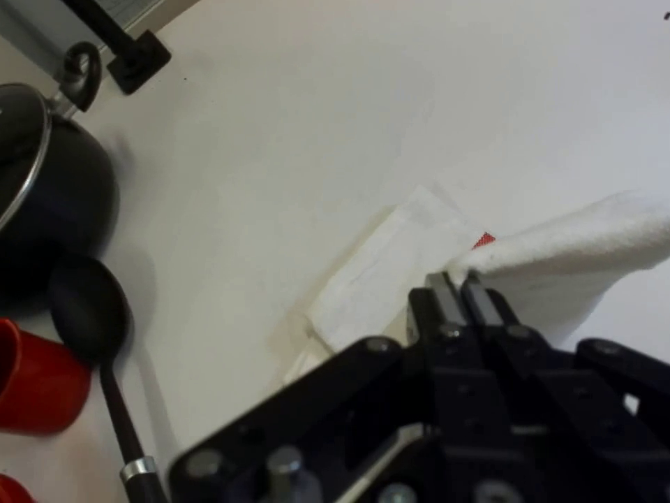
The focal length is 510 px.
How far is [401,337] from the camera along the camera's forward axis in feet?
1.205

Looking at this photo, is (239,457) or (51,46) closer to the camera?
(239,457)

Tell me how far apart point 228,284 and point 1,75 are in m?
1.247

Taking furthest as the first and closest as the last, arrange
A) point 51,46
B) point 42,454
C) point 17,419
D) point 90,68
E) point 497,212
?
point 51,46, point 90,68, point 42,454, point 17,419, point 497,212

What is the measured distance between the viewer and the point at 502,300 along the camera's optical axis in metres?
0.148

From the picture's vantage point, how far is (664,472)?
74 millimetres

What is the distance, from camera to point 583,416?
0.090 meters

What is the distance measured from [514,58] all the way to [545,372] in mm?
402

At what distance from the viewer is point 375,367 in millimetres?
112

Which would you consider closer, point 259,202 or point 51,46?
point 259,202

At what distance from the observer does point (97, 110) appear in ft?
2.220

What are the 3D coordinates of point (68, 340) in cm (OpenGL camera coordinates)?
(-23.6, -7.9, -46.6)

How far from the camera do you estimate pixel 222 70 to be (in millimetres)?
596

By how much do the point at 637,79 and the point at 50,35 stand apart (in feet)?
4.853

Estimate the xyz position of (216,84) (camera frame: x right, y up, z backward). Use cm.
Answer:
(-13.5, 19.1, -59.2)

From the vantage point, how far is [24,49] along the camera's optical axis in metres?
1.345

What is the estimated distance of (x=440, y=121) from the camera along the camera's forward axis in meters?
0.443

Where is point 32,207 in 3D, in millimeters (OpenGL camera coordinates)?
(-260, 38, -453)

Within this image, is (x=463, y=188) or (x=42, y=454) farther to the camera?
(x=42, y=454)

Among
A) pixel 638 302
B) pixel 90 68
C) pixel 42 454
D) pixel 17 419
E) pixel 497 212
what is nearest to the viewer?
pixel 638 302

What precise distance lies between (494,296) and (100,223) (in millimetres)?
477

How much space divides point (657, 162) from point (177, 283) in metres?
0.409

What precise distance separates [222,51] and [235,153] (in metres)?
0.157
